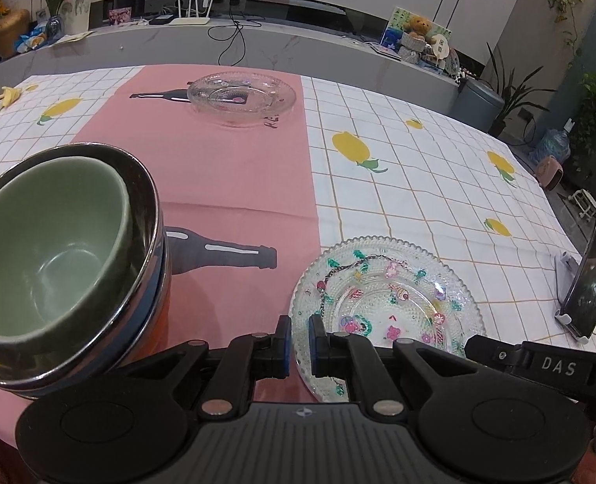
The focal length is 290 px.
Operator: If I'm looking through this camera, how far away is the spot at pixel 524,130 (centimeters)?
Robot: 172.2 cm.
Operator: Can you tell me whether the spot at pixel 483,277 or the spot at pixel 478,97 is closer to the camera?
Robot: The spot at pixel 483,277.
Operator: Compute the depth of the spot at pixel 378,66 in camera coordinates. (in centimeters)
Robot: 125.3 cm.
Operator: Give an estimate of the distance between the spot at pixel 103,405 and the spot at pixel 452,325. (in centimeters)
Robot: 22.1 cm.
